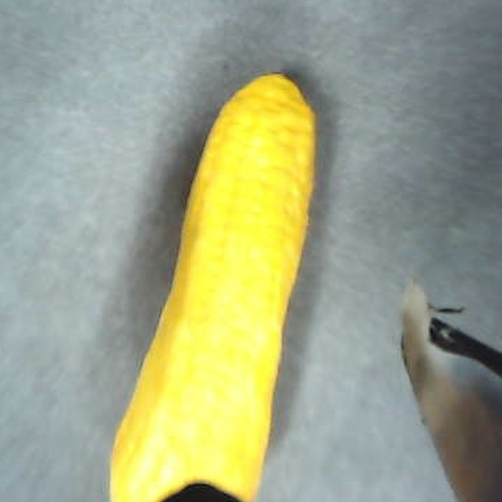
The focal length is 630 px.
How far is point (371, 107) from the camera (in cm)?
20.2
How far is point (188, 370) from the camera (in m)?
0.164
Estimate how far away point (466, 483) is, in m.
0.109
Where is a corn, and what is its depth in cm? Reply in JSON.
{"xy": [235, 313], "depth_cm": 16.6}
